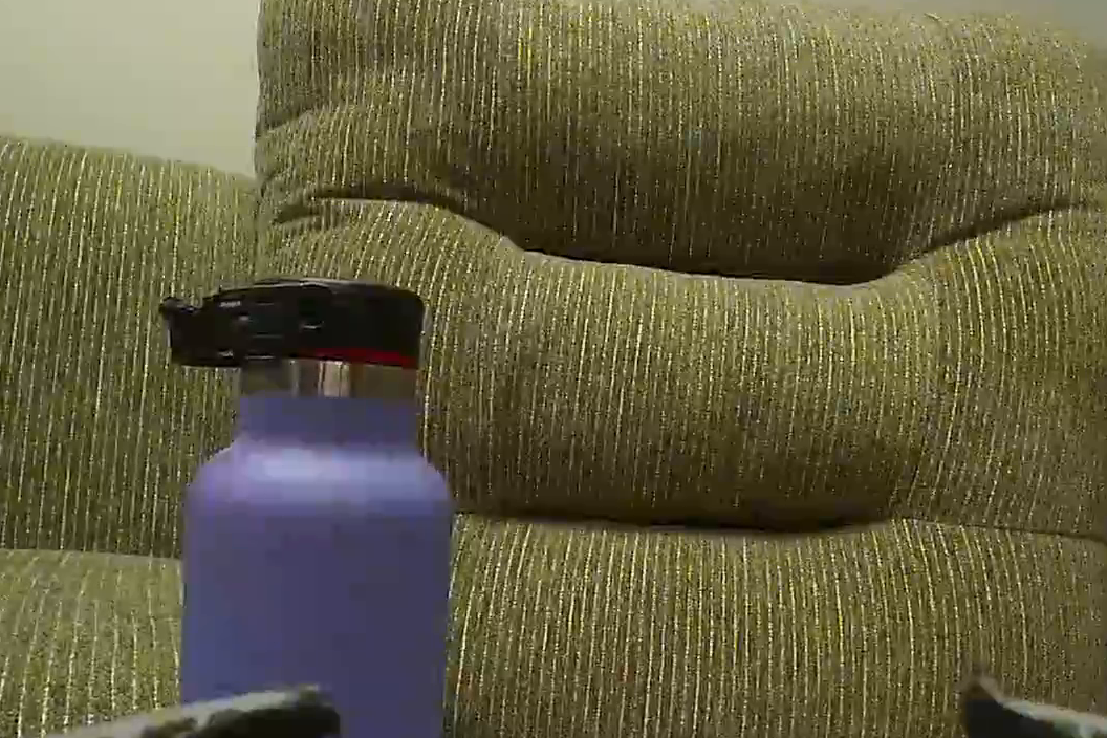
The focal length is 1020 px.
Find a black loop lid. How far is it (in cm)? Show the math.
Pixel: (264, 322)
Opposite edges: (166, 322), (421, 323)
Apparent size = sqrt((421 - 166)**2 + (323 - 322)**2) = 255 px
Real size ~ 7.0 cm
Distance = focal length * real size / apparent size = 1020 * 7.0 / 255 = 28.0 cm
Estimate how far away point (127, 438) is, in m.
0.733
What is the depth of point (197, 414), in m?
0.767
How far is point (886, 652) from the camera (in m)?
0.665
